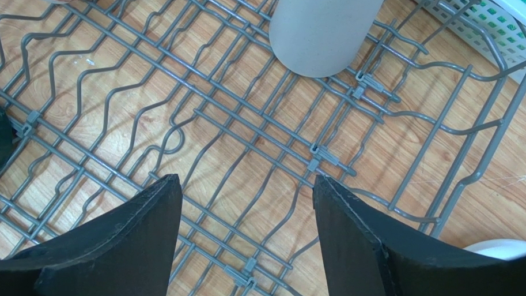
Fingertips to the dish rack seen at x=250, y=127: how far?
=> 19.7 centimeters away.
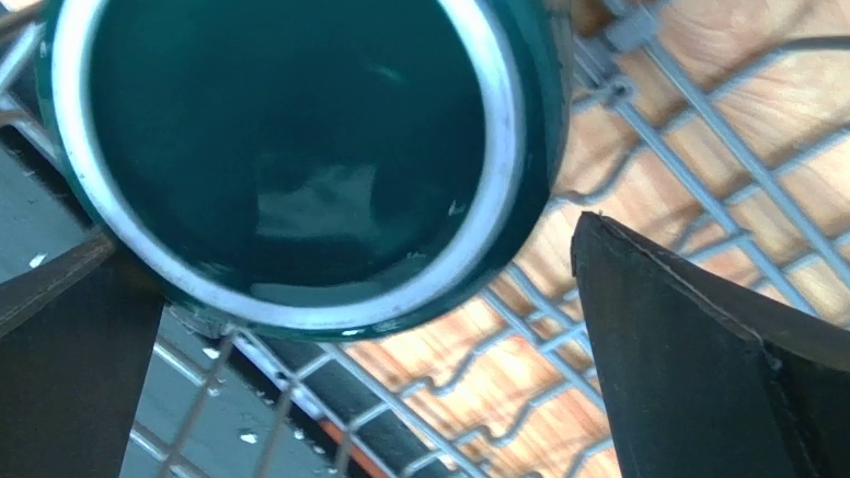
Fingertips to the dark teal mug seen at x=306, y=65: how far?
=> 5.6 centimeters away.
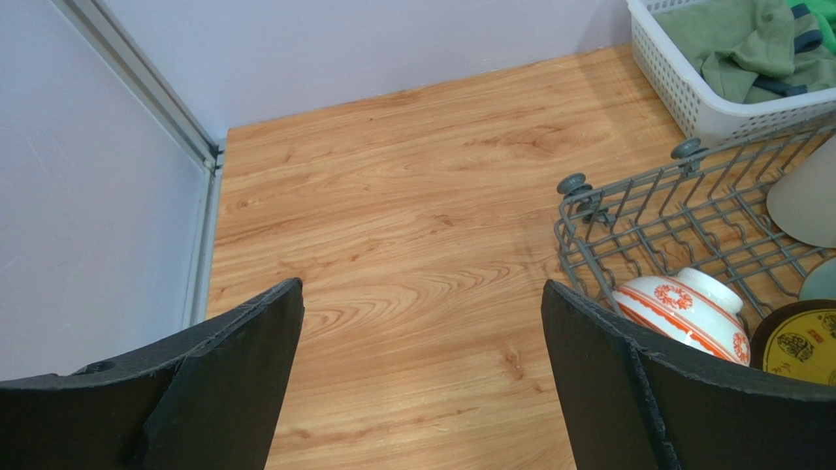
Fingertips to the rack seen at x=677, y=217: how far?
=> 42.3 centimeters away.
